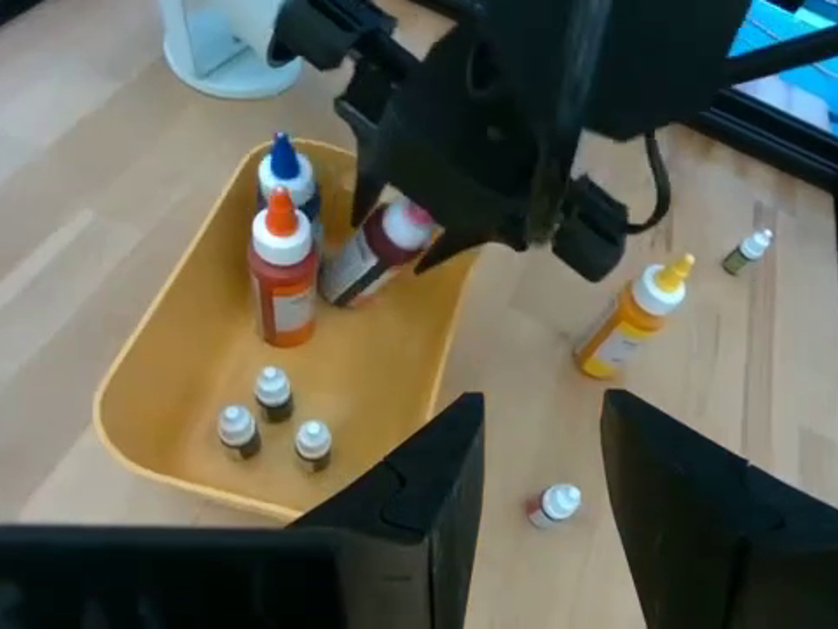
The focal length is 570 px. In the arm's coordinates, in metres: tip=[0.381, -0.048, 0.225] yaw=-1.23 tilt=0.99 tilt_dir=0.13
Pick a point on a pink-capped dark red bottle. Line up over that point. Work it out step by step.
Pink-capped dark red bottle: pixel (374, 248)
Spot straight below the gripper: (365, 600)
Gap right in the image ~ -0.025 m
Gap up in the image ~ 0.164 m
Image right, in the arm's axes = (cos(yaw), sin(yaw)) = (cos(-1.23), sin(-1.23)) = (0.334, -0.942)
Image up, in the arm's axes = (-sin(yaw), cos(yaw)) = (0.942, 0.334)
Move = gap right * image right + gap up * image up = -0.025 * (0.334, -0.942) + 0.164 * (0.942, 0.334) = (0.146, 0.078) m
New position = tip + move = (0.381, -0.048) + (0.146, 0.078) = (0.527, 0.030) m
Length of the move = sqrt(0.146**2 + 0.078**2) = 0.166 m
Lined up already (within 0.02 m)? 0.166 >= 0.02, so no
